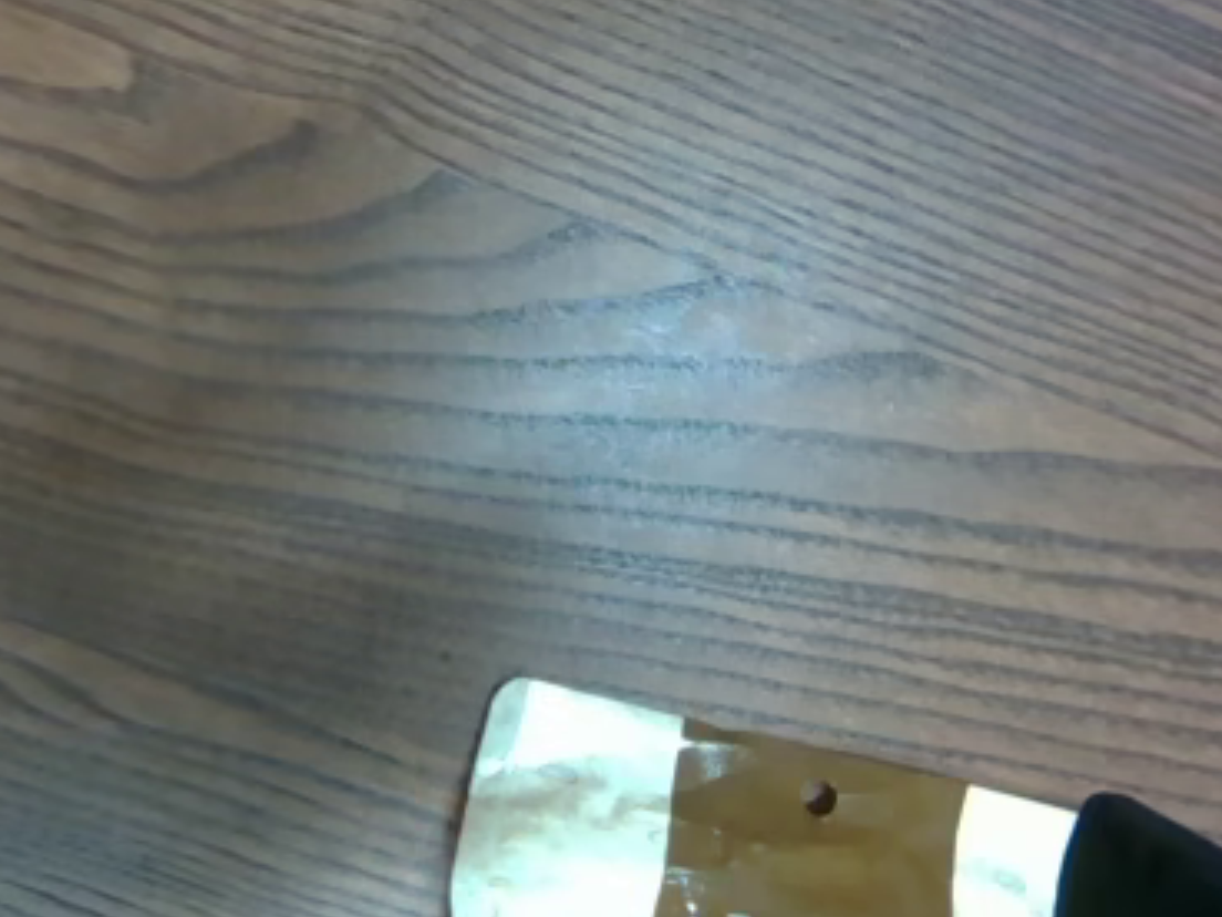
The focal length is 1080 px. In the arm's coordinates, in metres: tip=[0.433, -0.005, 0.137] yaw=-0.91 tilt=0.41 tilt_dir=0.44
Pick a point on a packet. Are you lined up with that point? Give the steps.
Packet: at (692, 858)
Spot straight below the gripper: (407, 589)
Gap right in the image ≈ 0.066 m
Gap up in the image ≈ -0.062 m
Image right, in the arm's axes = (cos(yaw), sin(yaw)) = (cos(-0.91), sin(-0.91)) = (0.614, -0.790)
Image up, in the arm's axes = (-sin(yaw), cos(yaw)) = (0.790, 0.614)
Move = gap right · image right + gap up · image up = 0.066 · (0.614, -0.790) + (-0.062) · (0.790, 0.614) = (-0.008, -0.090) m
Target = tip + move = (0.433, -0.005) + (-0.008, -0.090) = (0.425, -0.095) m
Distance to move = √((-0.008)² + (-0.090)²) = 0.090 m
Lined up (within 0.02 m)? 0.090 ≥ 0.02, so no
